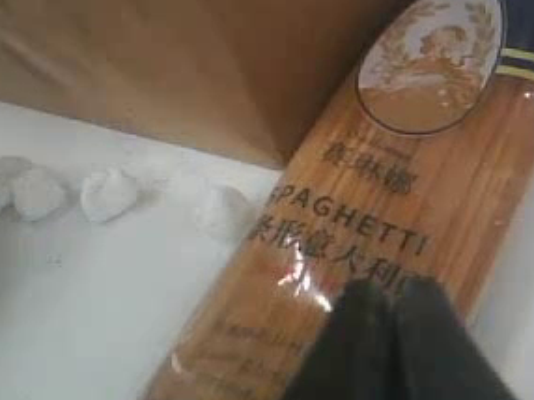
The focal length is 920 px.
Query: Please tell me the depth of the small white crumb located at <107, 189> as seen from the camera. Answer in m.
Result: 0.357m or so.
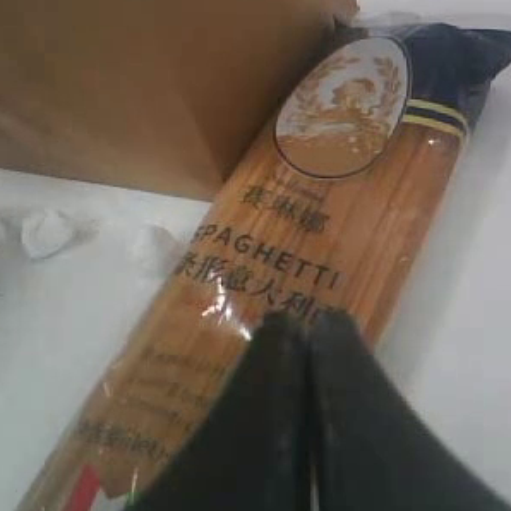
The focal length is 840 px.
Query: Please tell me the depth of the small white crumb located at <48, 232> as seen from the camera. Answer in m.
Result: 0.357m or so.
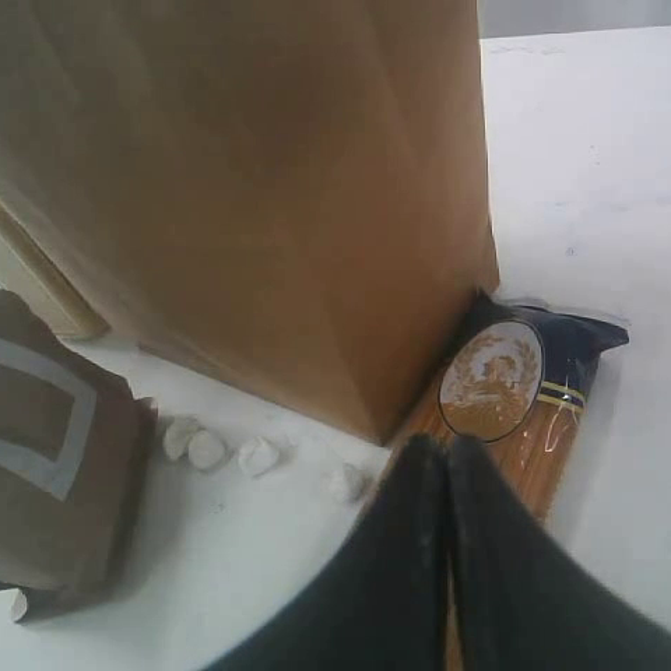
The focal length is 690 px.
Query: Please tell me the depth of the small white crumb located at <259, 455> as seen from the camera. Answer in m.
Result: 0.377m or so.
